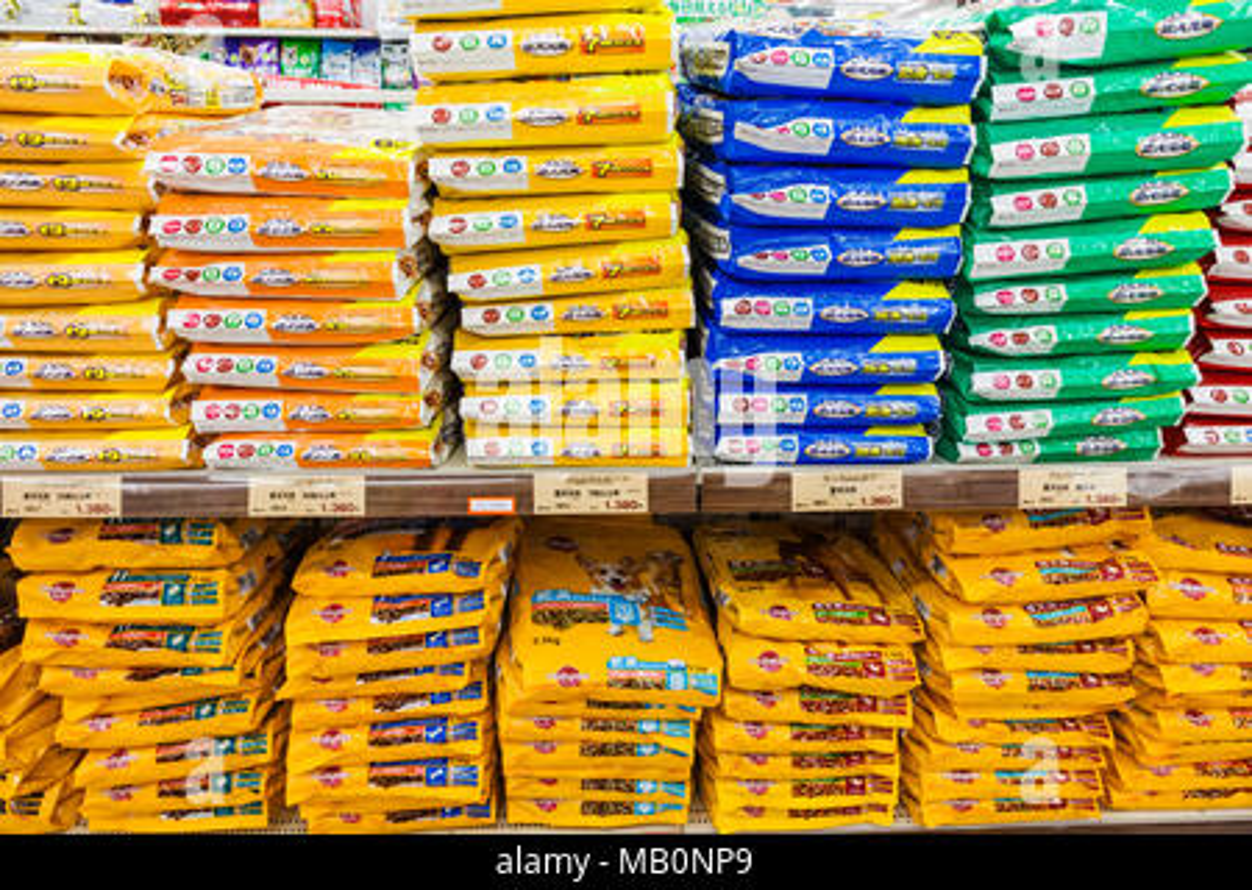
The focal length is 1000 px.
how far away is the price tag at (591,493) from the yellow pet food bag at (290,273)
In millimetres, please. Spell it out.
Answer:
three hundred ninety-six millimetres
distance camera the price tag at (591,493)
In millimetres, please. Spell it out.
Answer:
one thousand sixty-seven millimetres
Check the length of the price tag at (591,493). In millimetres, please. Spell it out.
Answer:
one hundred nineteen millimetres
